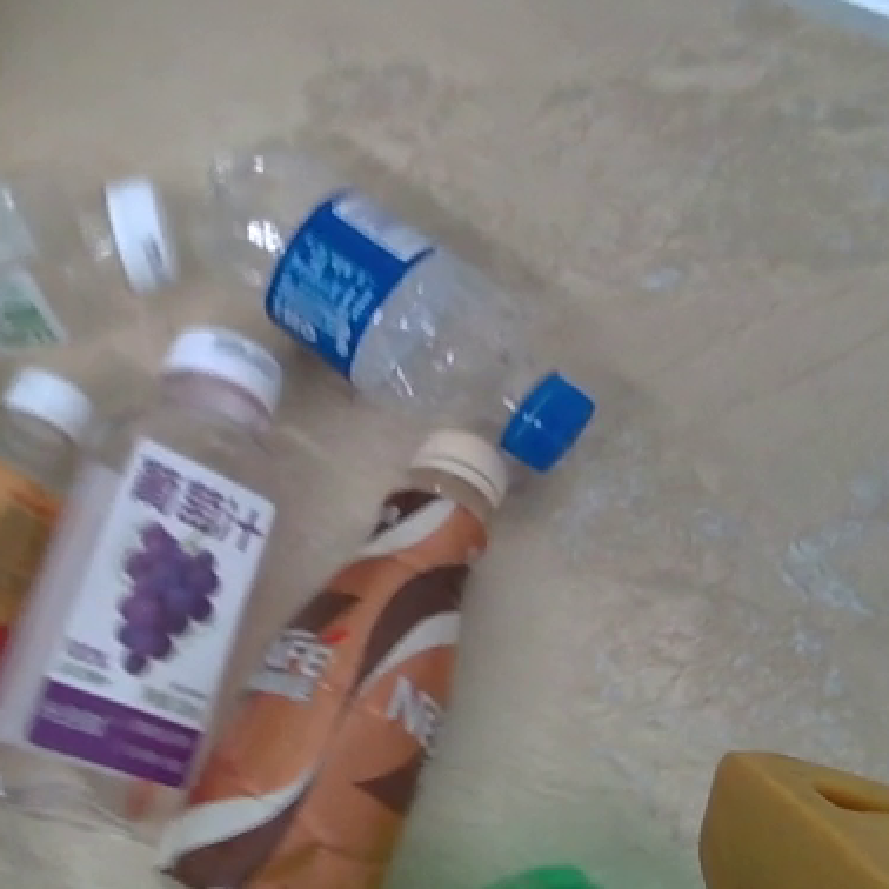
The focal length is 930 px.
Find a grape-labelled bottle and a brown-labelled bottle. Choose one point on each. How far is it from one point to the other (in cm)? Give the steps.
Grape-labelled bottle: at (156, 584), depth ≈ 27.6 cm
Brown-labelled bottle: at (346, 702), depth ≈ 25.2 cm
Gap across the image ≈ 6.3 cm
Depth gap = 27.6 − 25.2 = 2.4 cm
Distance = √(gap across the image² + depth gap²) = √(6.3² + 2.4²) = 6.7 cm
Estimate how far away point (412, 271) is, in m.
0.302
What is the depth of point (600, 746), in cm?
29.5
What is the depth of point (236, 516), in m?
0.293
